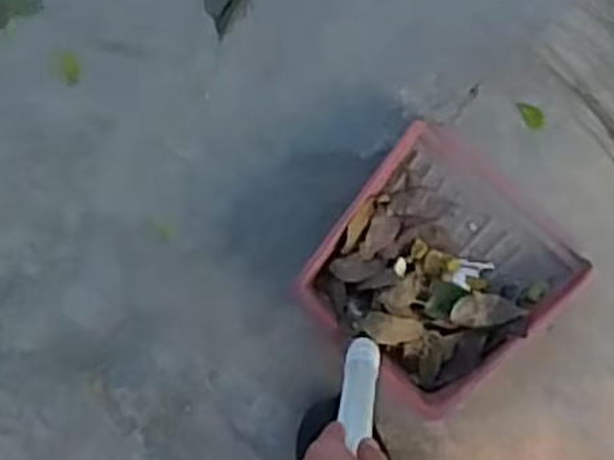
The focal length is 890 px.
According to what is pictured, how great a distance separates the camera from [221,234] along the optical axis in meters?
1.109

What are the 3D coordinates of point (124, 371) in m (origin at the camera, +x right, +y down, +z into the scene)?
(-0.228, 0.177, 1.118)

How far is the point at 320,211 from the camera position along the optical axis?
3.587ft

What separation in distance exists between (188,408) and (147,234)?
0.222 meters

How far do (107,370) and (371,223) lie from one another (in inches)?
15.08

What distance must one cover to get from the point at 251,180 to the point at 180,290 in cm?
16.5

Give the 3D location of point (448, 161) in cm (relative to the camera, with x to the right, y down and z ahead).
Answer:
(16.8, -8.2, 106.0)

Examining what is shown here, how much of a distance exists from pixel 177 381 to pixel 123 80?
1.253 feet

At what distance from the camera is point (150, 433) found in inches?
43.99

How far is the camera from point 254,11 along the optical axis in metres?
1.086

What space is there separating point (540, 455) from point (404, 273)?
27.3cm

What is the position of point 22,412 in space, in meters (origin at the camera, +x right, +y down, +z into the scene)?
(-0.367, 0.234, 1.147)

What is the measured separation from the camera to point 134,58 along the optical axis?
1.103 meters

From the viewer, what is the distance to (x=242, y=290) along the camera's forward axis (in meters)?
1.110

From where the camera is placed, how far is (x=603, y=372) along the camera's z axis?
1064 mm

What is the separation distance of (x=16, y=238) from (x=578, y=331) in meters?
0.700

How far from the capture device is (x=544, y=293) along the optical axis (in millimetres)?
1052

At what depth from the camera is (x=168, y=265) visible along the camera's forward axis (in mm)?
1113
